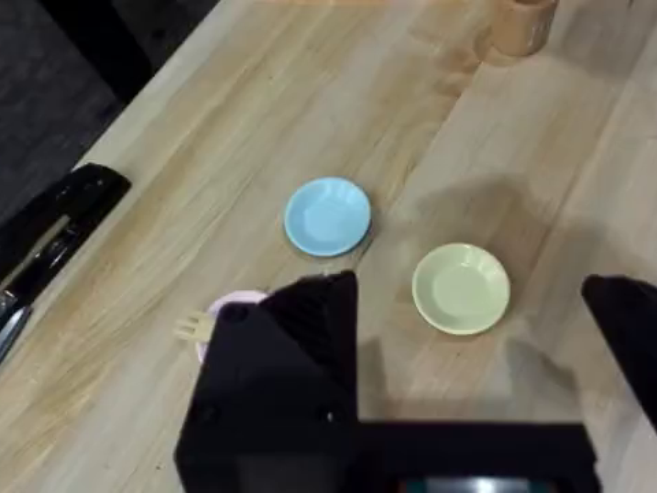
the depth at the point at (360,373)?
=> ~403mm
the depth at the point at (69,129)?
=> ~1729mm
the depth at the point at (314,180)?
=> ~484mm
the depth at the point at (426,345)?
=> ~403mm
